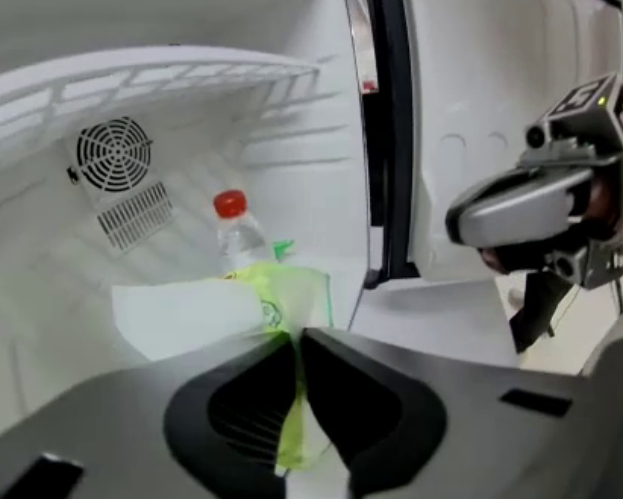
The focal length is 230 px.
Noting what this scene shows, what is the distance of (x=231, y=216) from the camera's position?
0.698 ft

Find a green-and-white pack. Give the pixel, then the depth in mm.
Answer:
(234, 304), 103 mm

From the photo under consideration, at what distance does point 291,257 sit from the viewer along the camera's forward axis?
0.407 m

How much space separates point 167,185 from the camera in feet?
0.817

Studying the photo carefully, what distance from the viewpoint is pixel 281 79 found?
232 mm

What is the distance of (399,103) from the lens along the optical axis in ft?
0.720

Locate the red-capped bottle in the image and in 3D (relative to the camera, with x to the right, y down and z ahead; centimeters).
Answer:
[237,232], at (-7.5, -1.6, 22.3)

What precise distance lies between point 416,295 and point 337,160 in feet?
0.804

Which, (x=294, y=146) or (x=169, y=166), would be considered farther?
(x=294, y=146)

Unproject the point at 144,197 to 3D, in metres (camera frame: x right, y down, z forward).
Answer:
(-0.194, -0.056, 0.223)

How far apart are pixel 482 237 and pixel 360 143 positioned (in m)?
0.193

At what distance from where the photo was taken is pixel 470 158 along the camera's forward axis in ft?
0.825

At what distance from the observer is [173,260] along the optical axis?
0.282 m

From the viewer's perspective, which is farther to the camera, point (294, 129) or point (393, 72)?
point (294, 129)

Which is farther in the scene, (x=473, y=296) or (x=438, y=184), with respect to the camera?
(x=473, y=296)

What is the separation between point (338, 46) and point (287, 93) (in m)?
0.084

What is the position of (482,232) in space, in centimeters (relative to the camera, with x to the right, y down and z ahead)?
(9.8, -0.7, 11.6)

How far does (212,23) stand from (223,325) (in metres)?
0.339

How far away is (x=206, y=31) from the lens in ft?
0.657
